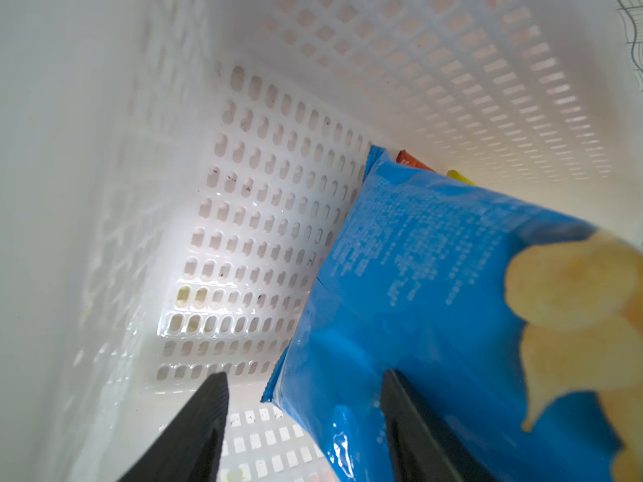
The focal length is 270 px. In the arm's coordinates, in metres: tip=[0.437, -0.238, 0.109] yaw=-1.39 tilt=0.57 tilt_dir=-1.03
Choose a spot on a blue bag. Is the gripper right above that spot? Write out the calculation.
Blue bag: pixel (407, 308)
Spot straight below the gripper: (235, 290)
Gap right in the image ≈ 0.038 m
Gap up in the image ≈ 0.023 m, ignoring height (the point only appears below the landing spot because of the viewpoint)
Image right, in the arm's axes = (cos(yaw), sin(yaw)) = (cos(-1.39), sin(-1.39)) = (0.180, -0.984)
Image up, in the arm's axes = (-sin(yaw), cos(yaw)) = (0.984, 0.180)
Move = gap right × image right + gap up × image up = 0.038 × (0.180, -0.984) + 0.023 × (0.984, 0.180) = (0.029, -0.033) m
Target = tip + move = (0.437, -0.238) + (0.029, -0.033) = (0.466, -0.271) m
Distance to move = √(0.029² + (-0.033)²) = 0.044 m
Lined up (within 0.02 m)? 0.044 ≥ 0.02, so no
